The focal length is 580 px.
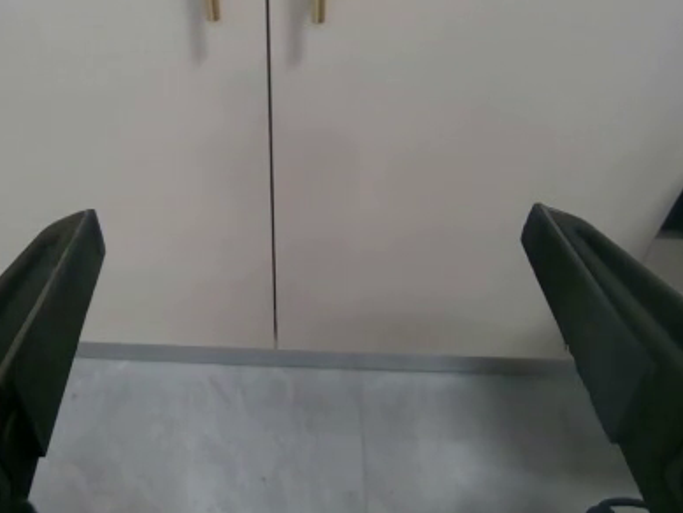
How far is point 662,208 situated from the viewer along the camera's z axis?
60.3cm

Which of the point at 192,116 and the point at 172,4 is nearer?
the point at 172,4

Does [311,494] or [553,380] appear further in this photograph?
[553,380]

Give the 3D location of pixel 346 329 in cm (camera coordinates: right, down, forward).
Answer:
(0.2, 9.1, 71.6)

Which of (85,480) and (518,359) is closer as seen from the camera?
(85,480)

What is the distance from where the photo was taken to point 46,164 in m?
0.521

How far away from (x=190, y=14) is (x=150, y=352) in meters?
0.520

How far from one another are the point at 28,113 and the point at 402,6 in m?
0.340

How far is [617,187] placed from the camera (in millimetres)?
582

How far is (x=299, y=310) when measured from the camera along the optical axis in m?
0.686

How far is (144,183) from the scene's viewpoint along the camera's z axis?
544 mm

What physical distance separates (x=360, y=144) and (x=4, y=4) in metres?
0.322

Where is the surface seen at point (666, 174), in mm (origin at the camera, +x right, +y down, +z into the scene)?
(305, -78, 575)

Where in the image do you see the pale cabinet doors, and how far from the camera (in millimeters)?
[469,139], 535 millimeters

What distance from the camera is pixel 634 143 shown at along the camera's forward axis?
0.548 m

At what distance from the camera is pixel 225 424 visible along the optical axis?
0.756 m

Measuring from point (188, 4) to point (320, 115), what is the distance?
145 millimetres

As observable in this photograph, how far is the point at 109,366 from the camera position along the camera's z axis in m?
0.799
